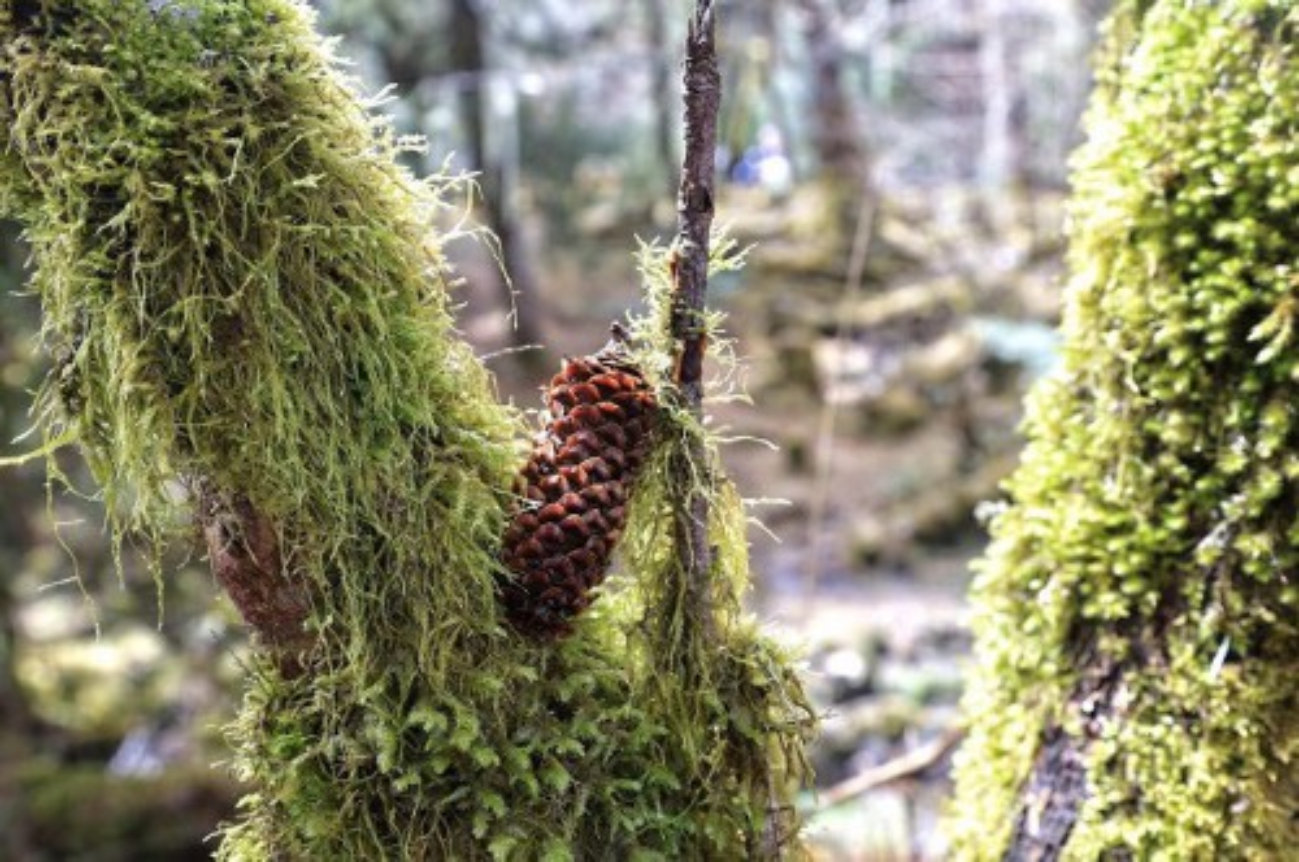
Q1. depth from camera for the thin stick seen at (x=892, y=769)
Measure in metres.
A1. 0.819

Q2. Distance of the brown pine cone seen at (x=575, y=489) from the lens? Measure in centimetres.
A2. 44.8

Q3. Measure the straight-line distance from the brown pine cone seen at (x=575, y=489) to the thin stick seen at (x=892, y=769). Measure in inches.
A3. 16.7

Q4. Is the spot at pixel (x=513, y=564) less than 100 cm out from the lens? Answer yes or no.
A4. yes

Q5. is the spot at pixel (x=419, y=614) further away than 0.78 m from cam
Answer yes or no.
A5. no

